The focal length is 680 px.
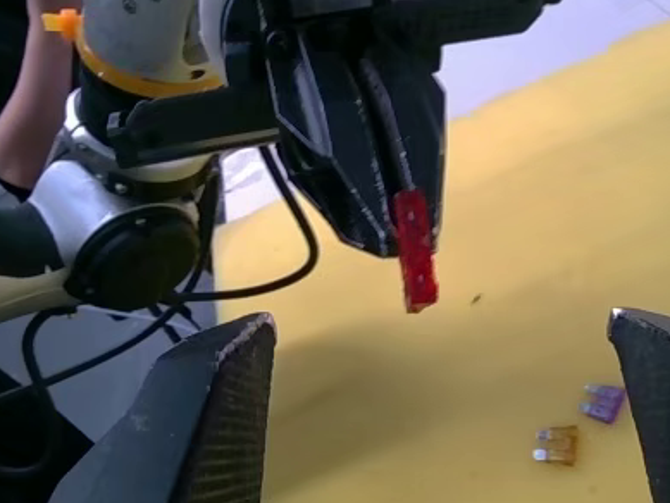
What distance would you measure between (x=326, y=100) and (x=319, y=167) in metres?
0.014

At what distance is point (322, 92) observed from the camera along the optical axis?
0.143 meters

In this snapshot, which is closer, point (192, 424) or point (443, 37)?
point (192, 424)

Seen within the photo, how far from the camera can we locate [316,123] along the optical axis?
0.472ft

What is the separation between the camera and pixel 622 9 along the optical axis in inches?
21.17

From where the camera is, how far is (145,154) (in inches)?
9.73

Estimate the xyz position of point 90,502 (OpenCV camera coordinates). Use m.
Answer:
(-0.022, 0.023, 0.062)

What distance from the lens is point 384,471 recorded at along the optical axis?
32.6 centimetres

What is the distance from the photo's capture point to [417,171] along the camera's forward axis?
0.441 feet

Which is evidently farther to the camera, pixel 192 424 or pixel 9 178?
pixel 9 178

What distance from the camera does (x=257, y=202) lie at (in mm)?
569

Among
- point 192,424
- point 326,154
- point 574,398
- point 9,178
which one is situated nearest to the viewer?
point 192,424

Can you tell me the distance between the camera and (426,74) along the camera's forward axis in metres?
0.155

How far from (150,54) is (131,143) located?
3.7 cm

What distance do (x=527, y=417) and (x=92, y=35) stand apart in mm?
246

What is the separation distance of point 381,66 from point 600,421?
0.209m

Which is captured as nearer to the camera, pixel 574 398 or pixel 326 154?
pixel 326 154

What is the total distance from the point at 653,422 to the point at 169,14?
0.702 ft

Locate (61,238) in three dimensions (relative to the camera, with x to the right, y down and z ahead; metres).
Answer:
(-0.128, -0.006, 0.322)

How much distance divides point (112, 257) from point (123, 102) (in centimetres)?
7.6

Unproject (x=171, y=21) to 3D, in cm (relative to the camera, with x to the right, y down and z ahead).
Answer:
(-5.8, -8.2, 24.5)

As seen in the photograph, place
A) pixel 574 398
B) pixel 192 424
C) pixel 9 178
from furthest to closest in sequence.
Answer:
pixel 9 178 → pixel 574 398 → pixel 192 424

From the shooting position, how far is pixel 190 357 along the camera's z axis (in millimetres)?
79
